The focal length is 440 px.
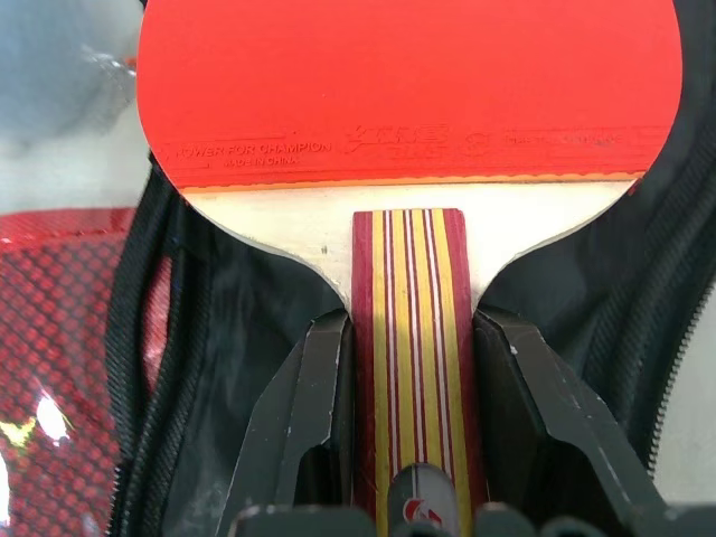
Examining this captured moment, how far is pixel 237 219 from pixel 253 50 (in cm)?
4.2

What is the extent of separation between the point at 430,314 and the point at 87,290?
0.11m

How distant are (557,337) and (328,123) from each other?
7.8 centimetres

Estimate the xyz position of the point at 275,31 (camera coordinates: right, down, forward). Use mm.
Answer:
(-19, -58, 106)

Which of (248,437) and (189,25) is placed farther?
(189,25)

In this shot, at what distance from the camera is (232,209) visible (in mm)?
103

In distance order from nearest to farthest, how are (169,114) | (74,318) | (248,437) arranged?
(248,437) < (169,114) < (74,318)

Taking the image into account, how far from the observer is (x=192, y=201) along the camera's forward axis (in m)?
0.10

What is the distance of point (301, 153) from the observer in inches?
4.09

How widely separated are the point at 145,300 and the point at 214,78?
68 mm

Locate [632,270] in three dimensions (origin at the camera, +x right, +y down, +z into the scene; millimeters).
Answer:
(73, 0, 114)

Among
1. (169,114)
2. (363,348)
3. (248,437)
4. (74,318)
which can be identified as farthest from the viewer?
(74,318)

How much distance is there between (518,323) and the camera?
8.0 cm

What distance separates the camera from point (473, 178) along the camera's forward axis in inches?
3.98

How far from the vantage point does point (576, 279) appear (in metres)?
0.12

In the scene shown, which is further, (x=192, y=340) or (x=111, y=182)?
(x=111, y=182)

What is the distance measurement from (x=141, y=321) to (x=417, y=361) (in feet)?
0.29

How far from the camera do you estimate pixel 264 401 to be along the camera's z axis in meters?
0.07

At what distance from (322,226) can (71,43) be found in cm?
13.6

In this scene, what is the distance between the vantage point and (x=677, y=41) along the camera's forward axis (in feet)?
0.34

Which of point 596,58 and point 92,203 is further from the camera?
point 92,203

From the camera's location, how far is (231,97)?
0.11 meters

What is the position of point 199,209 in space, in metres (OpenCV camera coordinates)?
(-0.036, -0.014, 0.104)
